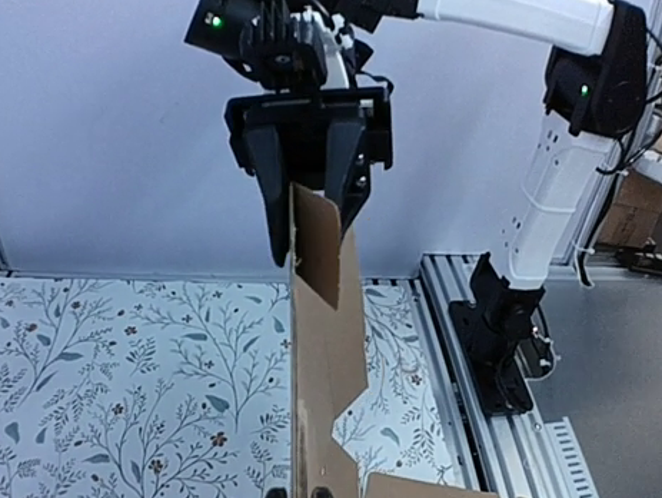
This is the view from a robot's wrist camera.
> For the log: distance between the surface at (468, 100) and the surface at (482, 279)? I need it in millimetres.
About 259 millimetres
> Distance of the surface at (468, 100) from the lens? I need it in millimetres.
About 648 millimetres
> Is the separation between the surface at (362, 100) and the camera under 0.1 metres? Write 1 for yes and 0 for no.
0
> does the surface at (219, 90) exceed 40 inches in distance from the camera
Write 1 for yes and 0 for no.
0
